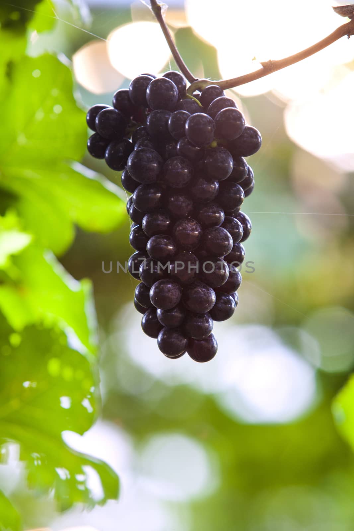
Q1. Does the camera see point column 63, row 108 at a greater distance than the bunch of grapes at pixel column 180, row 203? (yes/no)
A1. Yes.

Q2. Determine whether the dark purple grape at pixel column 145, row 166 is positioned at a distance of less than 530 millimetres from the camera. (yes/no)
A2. Yes.

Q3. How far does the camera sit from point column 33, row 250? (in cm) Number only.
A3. 42.0

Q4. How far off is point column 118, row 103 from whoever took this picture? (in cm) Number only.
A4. 33.5

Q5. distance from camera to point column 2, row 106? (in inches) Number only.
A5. 16.2

